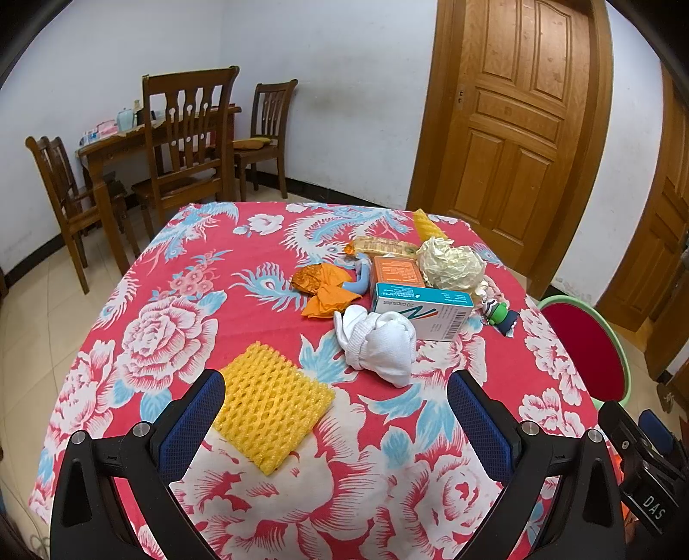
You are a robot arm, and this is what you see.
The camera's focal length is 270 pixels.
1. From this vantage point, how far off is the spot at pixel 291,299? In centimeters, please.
27.0 cm
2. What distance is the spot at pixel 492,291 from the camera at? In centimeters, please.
32.0 cm
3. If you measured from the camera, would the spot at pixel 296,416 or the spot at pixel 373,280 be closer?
the spot at pixel 296,416
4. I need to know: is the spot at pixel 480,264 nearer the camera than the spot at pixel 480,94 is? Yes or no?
yes
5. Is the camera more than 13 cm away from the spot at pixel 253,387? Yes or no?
yes
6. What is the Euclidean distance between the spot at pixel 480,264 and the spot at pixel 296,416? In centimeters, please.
21.0 cm
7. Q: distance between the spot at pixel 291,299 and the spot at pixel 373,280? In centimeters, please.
8.6 cm
